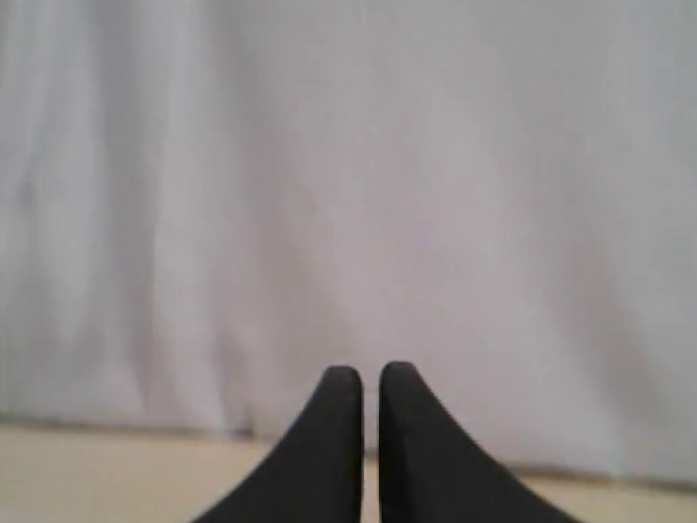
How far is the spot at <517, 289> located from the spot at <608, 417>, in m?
The distance is about 0.149m.
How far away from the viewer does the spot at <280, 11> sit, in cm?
I'd say 61.4cm.
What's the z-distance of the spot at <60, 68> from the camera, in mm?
Roughly 686mm from the viewpoint.
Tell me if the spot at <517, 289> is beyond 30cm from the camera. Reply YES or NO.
YES
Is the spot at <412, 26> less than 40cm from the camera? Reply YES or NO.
NO
